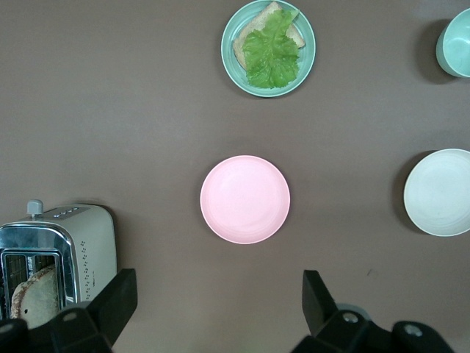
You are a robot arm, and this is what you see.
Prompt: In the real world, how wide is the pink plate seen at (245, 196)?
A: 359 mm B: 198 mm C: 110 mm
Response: B: 198 mm

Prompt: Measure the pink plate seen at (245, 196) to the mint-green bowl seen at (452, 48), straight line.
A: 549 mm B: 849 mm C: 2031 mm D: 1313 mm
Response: A: 549 mm

